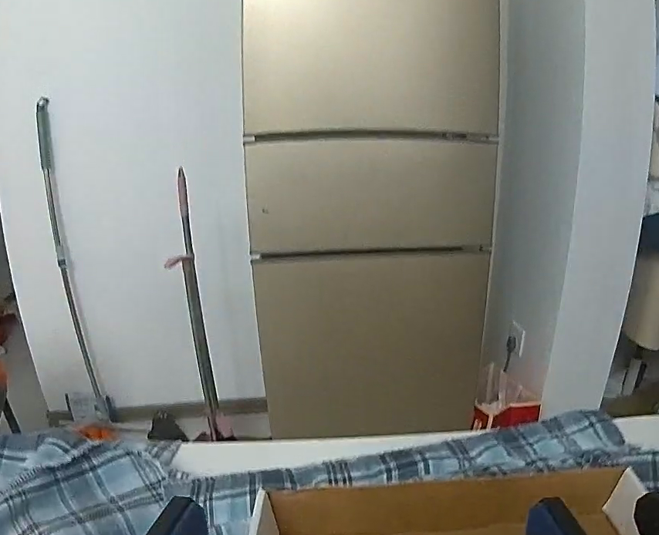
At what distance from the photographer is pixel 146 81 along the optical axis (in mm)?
1311

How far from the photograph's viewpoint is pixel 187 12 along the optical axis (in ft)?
4.14

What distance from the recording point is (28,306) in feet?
4.81

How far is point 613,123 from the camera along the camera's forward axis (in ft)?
3.35

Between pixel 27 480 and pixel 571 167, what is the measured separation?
1.24 meters

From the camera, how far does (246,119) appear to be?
903 millimetres

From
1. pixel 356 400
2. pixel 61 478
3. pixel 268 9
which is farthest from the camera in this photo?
pixel 356 400

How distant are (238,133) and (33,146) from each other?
2.295 feet

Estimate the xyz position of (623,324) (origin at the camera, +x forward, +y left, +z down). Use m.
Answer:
(1.292, -0.925, 0.139)

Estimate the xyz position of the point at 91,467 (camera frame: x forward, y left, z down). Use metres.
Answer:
(0.290, 0.177, 0.134)

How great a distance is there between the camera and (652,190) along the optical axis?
1.11m

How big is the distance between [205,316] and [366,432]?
69.9 centimetres

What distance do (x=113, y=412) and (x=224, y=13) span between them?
1.44 m

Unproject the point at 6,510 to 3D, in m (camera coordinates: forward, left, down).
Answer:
(0.225, 0.216, 0.141)

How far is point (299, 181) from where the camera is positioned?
3.112 ft

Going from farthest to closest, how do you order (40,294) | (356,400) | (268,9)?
(40,294), (356,400), (268,9)

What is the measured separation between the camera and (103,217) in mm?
1416

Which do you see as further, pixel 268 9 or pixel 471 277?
pixel 471 277

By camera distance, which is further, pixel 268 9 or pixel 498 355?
pixel 498 355

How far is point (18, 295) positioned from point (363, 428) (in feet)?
4.26

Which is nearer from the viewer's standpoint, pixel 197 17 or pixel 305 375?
pixel 305 375

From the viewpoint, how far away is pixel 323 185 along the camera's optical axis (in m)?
0.95

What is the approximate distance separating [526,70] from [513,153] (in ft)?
0.92
